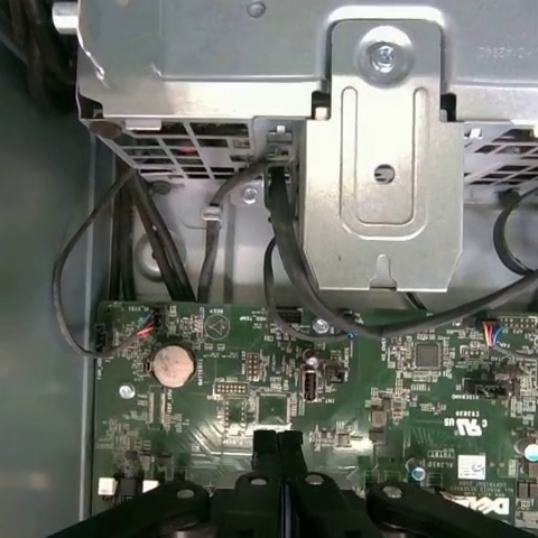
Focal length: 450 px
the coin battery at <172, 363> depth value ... 0.212 m.
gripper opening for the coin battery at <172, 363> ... 0.021 m.
